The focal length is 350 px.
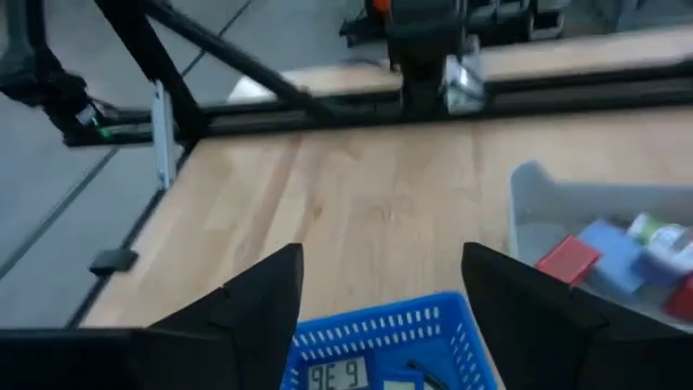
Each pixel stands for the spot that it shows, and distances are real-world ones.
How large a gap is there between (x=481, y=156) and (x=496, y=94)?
0.109 metres

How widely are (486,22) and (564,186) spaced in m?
1.870

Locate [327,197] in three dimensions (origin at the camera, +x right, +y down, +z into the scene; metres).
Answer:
(-0.025, 0.002, 0.428)

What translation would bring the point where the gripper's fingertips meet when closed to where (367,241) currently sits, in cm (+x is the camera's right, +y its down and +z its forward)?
(1.1, 2.9, 26.5)

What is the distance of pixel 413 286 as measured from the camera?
1.076 ft

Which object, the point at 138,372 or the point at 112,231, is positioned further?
the point at 112,231

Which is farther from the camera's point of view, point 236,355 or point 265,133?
point 265,133

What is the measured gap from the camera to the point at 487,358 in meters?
0.243

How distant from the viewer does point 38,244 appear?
1.769 meters

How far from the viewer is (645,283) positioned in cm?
26.1

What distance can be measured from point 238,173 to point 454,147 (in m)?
0.298

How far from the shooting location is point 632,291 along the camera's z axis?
0.260m

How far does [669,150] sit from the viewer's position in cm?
36.7

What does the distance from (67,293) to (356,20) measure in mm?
2357

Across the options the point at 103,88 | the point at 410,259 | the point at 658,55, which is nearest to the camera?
the point at 410,259

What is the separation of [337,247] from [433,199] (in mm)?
121

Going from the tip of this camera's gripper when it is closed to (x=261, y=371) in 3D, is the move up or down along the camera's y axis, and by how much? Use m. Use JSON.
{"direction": "down", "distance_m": 0.017}

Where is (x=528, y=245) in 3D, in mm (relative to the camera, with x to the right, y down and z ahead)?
(170, 46, 324)

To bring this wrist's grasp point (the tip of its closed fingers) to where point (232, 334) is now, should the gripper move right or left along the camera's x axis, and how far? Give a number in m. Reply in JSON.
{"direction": "left", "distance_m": 0.029}

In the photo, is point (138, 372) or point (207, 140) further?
point (207, 140)

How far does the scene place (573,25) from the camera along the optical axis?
2126 mm

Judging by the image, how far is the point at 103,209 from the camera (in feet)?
6.108

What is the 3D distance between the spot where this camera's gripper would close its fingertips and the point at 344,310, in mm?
235

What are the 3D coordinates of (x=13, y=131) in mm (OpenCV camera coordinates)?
(-2580, -500, 2659)

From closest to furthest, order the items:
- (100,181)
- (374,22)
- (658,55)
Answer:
(658,55)
(100,181)
(374,22)

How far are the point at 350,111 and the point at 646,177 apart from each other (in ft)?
1.153

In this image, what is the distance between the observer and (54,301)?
4.883ft
